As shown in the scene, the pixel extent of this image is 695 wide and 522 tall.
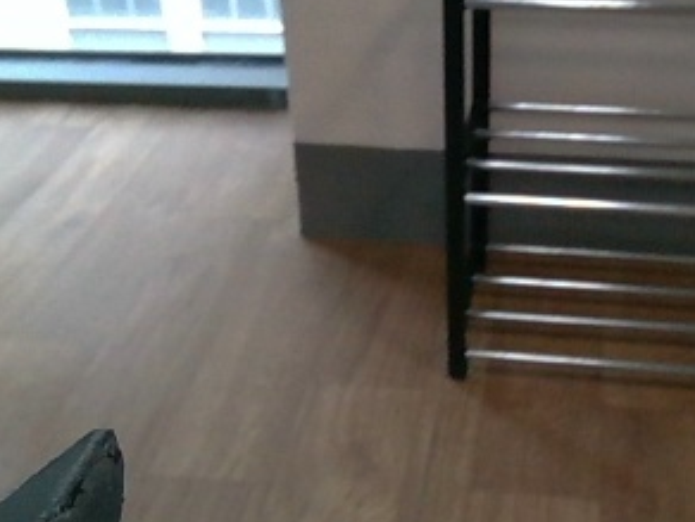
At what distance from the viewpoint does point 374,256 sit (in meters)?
1.046

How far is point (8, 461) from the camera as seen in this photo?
829 mm

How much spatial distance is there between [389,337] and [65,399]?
0.302 m

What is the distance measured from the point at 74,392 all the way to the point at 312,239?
0.318 metres

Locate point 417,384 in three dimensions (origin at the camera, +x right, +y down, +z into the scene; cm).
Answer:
(6.5, 11.3, 86.6)

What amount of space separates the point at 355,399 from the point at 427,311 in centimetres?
14.5

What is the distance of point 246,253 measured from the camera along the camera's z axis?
107.0 cm

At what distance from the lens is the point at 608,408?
0.821 m

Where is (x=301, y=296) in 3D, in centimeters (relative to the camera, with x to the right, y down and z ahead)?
(-4.6, 3.7, 99.4)

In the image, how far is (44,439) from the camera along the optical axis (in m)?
0.846

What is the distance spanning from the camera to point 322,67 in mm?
984

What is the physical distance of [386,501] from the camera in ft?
2.478

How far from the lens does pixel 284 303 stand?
98.4 centimetres

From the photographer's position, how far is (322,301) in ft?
3.224

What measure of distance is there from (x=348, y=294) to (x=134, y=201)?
348mm

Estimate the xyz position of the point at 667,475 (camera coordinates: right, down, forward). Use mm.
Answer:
(260, 174, 751)
